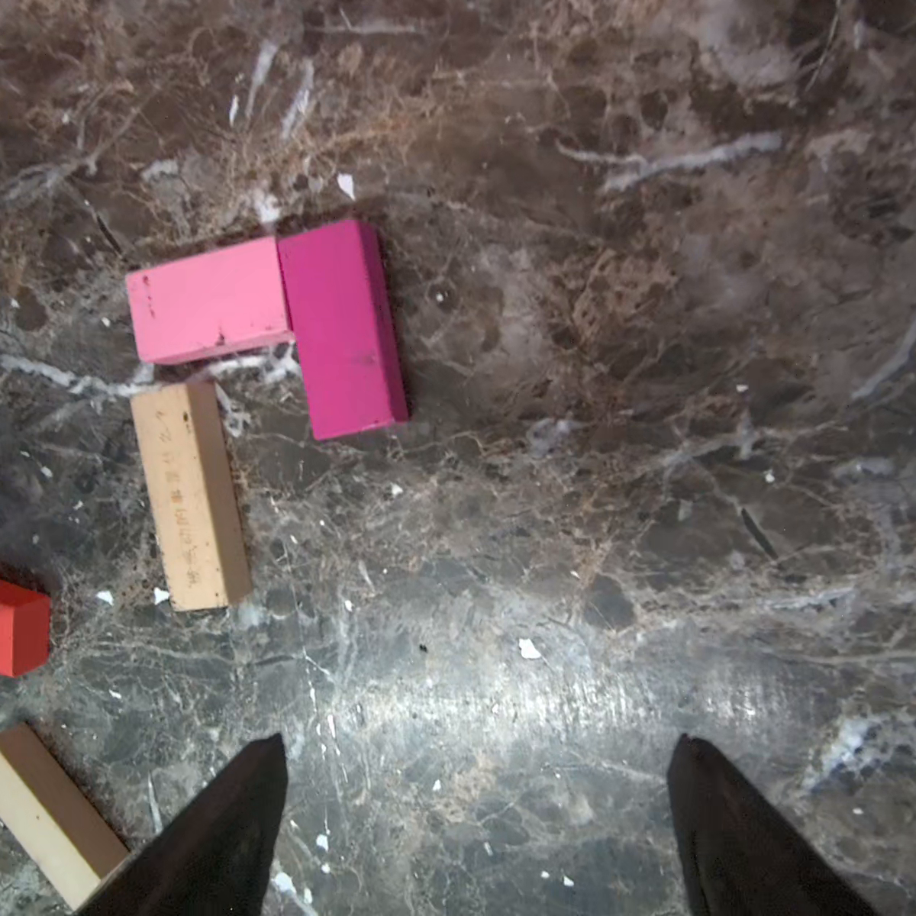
lateral gap to the pink block located at (207, 303) - 9.0 centimeters to the left
required lateral move for the tan block located at (176, 414) - left
